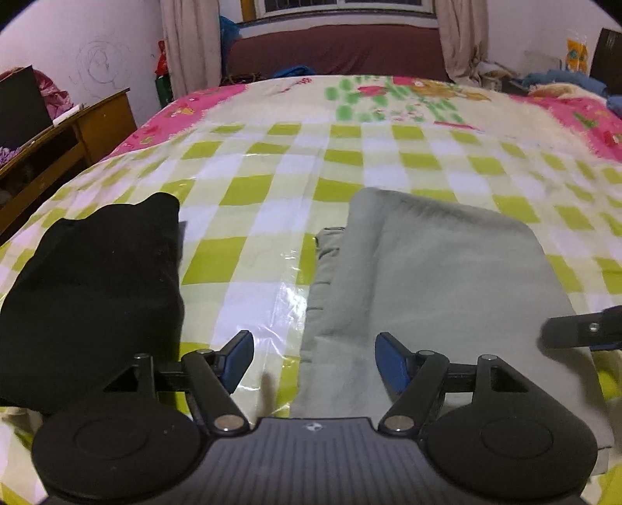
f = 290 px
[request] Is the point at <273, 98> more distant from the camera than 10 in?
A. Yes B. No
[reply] A
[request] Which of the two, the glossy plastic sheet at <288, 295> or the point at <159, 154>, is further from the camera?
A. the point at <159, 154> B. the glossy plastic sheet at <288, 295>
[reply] A
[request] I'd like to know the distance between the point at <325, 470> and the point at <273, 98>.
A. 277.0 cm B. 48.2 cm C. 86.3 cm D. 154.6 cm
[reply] C
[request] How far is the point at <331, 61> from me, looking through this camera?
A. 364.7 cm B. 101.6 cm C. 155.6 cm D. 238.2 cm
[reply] C
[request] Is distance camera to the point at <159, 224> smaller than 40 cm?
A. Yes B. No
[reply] A
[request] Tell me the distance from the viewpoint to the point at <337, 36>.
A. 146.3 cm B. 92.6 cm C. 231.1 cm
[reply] A
